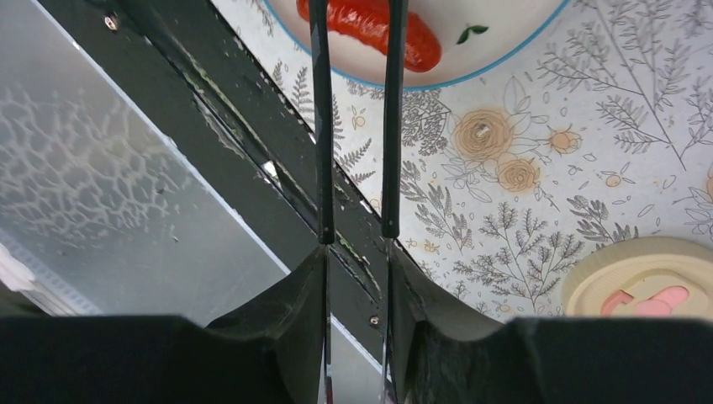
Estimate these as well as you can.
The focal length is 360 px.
If you measured from the camera, how much farther would the spot at pixel (508, 255) be than the spot at pixel (506, 57) in cm? Round it.
10
closer to camera: the spot at pixel (433, 137) or the spot at pixel (149, 118)?
spot at pixel (433, 137)
Along the viewing direction, how far away is the spot at pixel (149, 103) in cm? Round it.
31
In this picture, how far from the camera is the spot at pixel (145, 75) in cm? Round it.
30
What is the distance between the spot at pixel (149, 118) and the spot at pixel (145, 75), measured point to point in cm? Round it.
4
please estimate depth for the spot at pixel (171, 115)
In cm, please. Round it.
31
Please compute the straight-line distance between the spot at pixel (171, 115) and the spot at pixel (508, 255). In cm, please. Round it.
31
